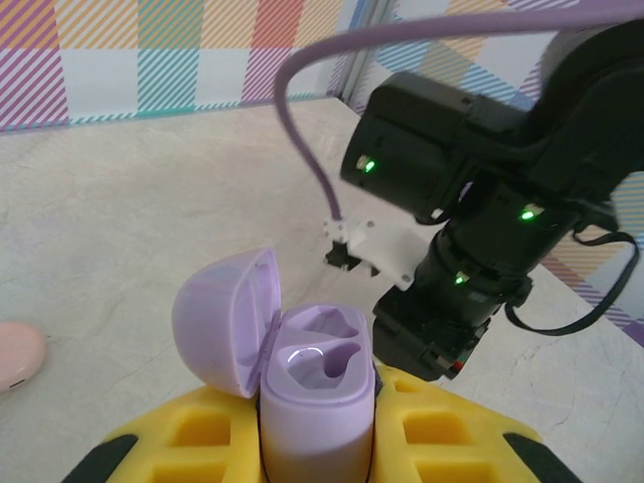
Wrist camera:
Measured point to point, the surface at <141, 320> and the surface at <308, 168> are 0.324 metres apart.
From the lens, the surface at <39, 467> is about 0.245 metres away.
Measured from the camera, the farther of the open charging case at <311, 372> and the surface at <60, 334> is the surface at <60, 334>.
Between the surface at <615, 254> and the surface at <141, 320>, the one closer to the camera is the surface at <141, 320>.
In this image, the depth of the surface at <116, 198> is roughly 0.416 metres.
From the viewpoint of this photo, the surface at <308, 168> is 0.570 metres away.
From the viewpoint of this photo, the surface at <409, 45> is 0.716 metres away.
